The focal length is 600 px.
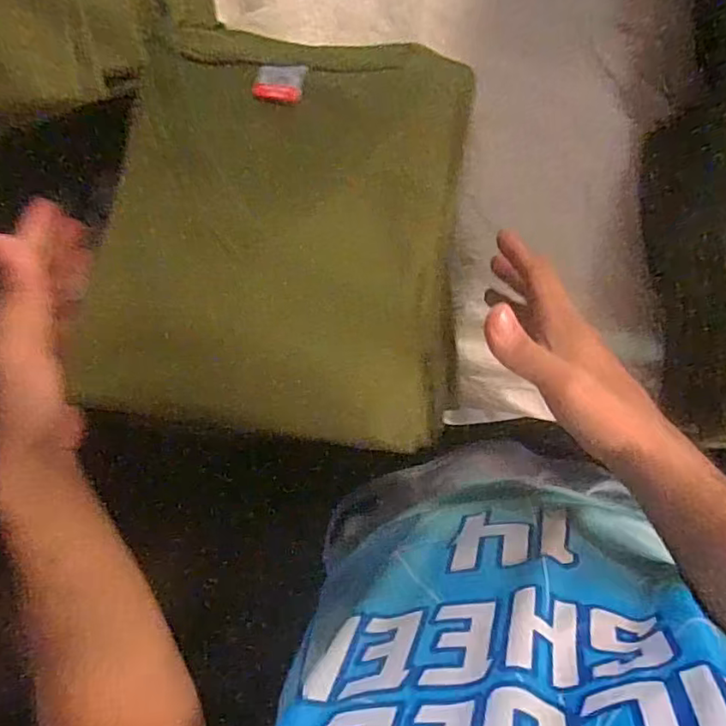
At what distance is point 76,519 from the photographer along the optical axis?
36.0cm

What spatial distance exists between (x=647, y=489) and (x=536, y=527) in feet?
0.269

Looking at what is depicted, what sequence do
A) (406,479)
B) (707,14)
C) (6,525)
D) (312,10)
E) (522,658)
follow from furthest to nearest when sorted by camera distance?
(406,479), (312,10), (707,14), (6,525), (522,658)

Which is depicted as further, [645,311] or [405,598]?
[645,311]

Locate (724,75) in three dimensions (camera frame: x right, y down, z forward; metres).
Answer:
(0.290, -0.228, 0.500)

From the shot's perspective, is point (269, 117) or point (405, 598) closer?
point (405, 598)

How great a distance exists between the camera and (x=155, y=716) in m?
0.376

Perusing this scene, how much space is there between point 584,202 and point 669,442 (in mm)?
288

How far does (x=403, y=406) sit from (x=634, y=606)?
7.09 inches

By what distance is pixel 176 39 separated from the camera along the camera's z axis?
0.429 meters

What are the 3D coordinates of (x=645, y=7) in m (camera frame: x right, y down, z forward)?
(0.239, -0.299, 0.531)

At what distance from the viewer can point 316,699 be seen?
297mm

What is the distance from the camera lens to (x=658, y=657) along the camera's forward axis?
0.921 feet

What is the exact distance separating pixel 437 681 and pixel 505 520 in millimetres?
167

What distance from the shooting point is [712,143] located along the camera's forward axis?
518 mm

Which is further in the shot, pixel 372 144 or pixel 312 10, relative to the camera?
pixel 312 10

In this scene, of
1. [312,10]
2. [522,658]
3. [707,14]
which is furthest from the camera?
[312,10]

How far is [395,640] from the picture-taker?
33.1cm

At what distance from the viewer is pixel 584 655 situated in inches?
11.90

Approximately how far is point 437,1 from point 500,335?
1.266 feet

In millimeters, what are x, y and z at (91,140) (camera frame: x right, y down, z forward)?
(-185, -151, 412)

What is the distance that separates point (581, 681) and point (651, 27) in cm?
52.4

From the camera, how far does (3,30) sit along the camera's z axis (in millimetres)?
375
